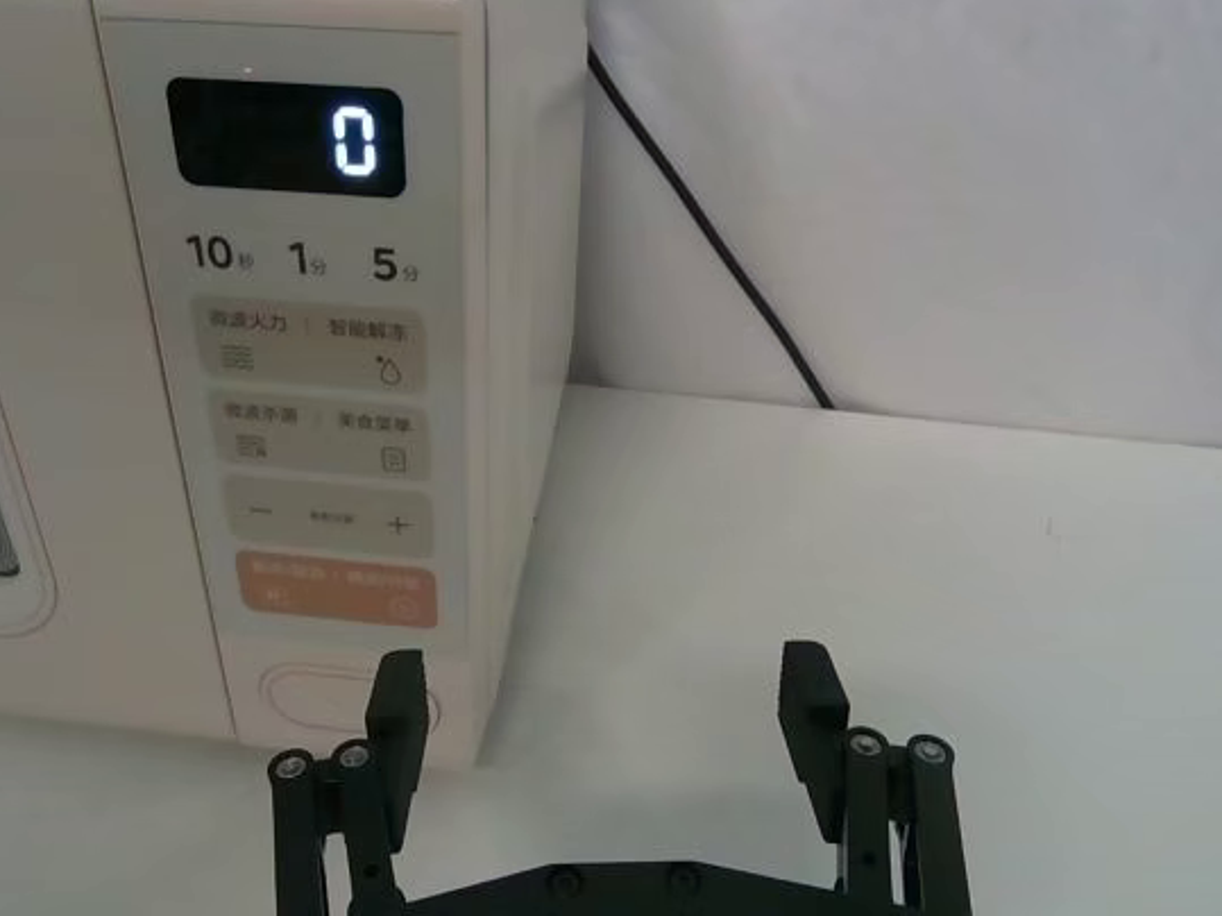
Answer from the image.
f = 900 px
The distance from the camera to the keypad strip near <304, 359> is 22 cm.
Tip to tip, the display near <284, 134> measures about 5 cm.
In real life, the orange key near <336, 590> is about 6 cm long.
